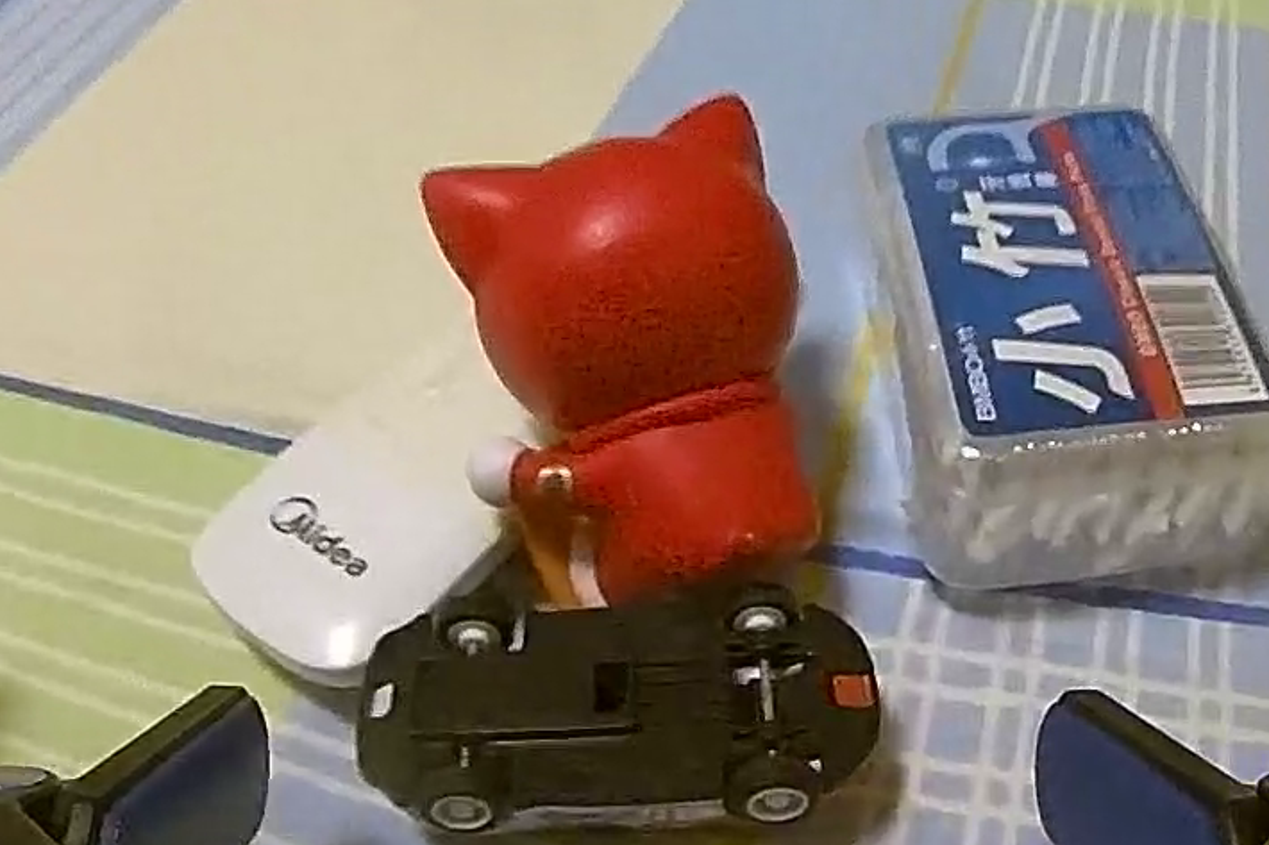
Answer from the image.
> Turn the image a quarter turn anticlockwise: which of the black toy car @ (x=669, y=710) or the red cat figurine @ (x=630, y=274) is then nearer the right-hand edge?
the black toy car
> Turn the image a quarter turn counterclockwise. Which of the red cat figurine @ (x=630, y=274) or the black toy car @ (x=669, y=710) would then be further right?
the black toy car
